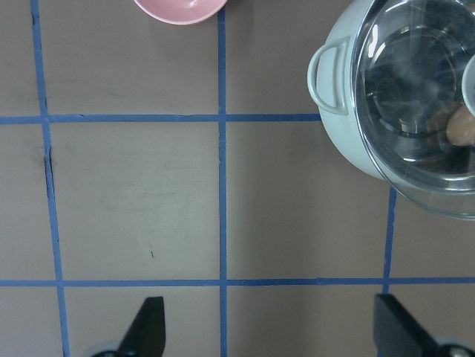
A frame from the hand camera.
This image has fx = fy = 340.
**Robot: what's my move to the pot at (391, 74) in my own frame, on all axes? Report lengths in cm.**
17.2 centimeters right, 15.8 centimeters up, 27.3 centimeters forward.

**Does the end effector have to travel left to line up with the brown egg at (461, 126)? Yes or no?**
No.

**find the forward offset of the brown egg at (461, 126) from the fingertips along the gripper's axis
Report lengths in cm.**
24.9 centimeters.

